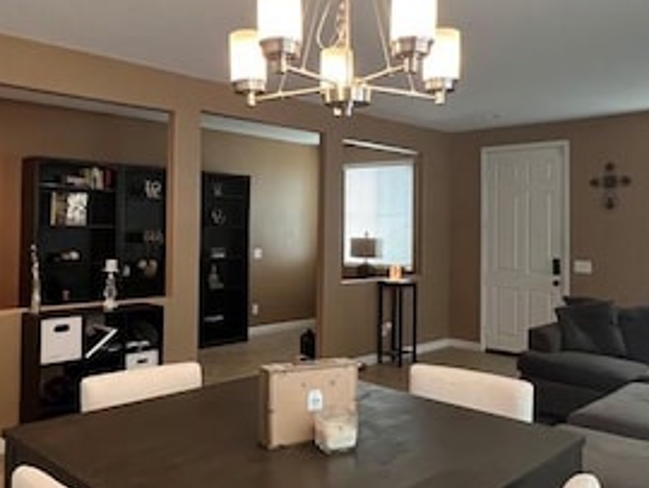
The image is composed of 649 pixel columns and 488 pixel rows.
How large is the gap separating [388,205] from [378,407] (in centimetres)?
626

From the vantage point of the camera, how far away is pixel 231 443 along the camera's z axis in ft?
5.62

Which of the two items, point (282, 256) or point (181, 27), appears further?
point (282, 256)

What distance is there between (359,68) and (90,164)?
287 centimetres

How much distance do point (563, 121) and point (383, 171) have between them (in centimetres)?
234

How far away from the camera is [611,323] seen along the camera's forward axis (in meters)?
5.03

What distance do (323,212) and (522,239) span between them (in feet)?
8.09

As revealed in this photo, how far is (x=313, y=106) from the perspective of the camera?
5.75 meters

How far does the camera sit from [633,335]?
495cm

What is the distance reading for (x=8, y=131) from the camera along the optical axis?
5.56 metres

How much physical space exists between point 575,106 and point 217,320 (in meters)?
4.52

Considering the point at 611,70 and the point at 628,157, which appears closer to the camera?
the point at 611,70

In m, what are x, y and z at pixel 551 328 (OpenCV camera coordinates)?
(1.77, 0.64, 5.18)

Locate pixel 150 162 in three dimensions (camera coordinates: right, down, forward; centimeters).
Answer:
(-185, -88, 672)

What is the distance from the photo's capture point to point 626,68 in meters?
4.49

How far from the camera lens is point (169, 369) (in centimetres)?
239

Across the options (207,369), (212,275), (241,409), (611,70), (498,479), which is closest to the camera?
(498,479)

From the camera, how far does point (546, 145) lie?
22.5 feet

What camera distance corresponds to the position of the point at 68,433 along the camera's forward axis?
1.75 meters

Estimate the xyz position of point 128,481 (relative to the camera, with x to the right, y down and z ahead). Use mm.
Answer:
(-443, 530, 1471)

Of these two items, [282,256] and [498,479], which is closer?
[498,479]

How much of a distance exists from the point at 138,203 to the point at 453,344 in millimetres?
3846

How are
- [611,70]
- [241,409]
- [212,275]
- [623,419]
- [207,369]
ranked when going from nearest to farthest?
1. [241,409]
2. [623,419]
3. [611,70]
4. [207,369]
5. [212,275]
